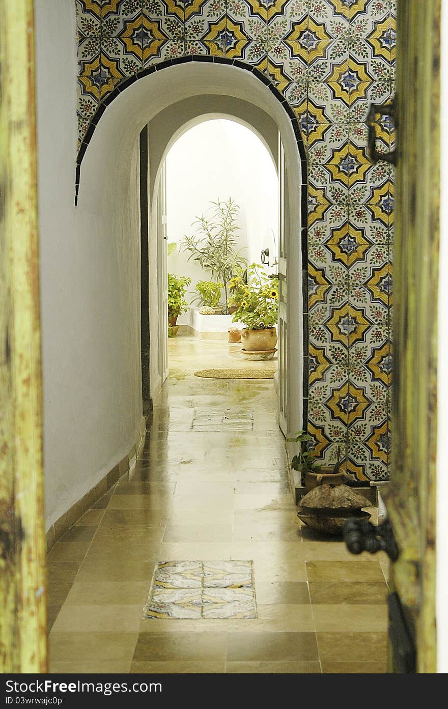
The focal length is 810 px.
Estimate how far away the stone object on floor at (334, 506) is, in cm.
407.8
